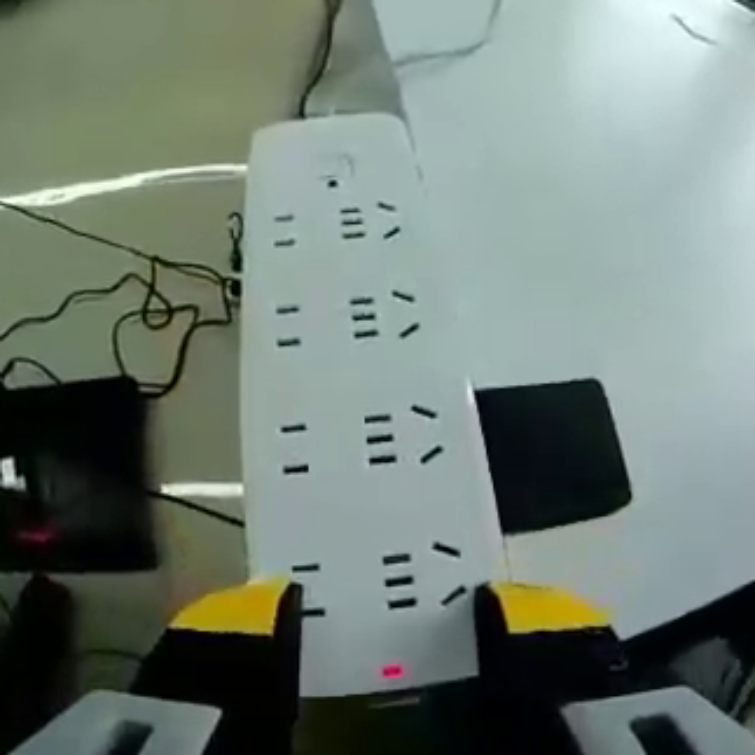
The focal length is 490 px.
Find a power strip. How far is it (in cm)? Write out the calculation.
Pixel: (354, 412)
Opposite edges: (241, 412), (472, 395)
Span in pixels = √((472 - 241)² + (412 - 395)²) = 232 px
Actual span ≈ 7.2 cm
Depth = focal length · actual span / span in pixels = 490 · 7.2 / 232 = 15.2 cm
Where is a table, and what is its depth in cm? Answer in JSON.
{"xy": [721, 241], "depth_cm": 23.2}
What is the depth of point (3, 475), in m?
0.729
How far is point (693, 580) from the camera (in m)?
0.143
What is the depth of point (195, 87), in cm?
142.8
